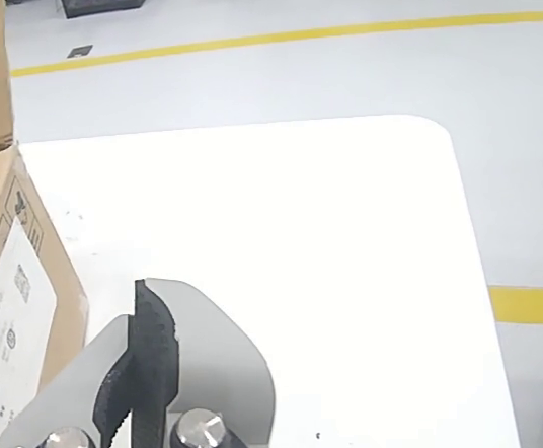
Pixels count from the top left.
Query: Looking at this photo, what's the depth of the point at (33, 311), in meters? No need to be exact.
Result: 0.28 m
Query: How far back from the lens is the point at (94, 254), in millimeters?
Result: 450 mm
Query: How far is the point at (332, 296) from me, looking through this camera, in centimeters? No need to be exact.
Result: 40 cm
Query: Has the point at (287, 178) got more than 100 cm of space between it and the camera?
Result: nope
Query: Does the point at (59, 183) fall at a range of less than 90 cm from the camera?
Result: yep
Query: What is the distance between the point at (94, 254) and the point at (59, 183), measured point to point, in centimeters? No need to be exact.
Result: 14 cm
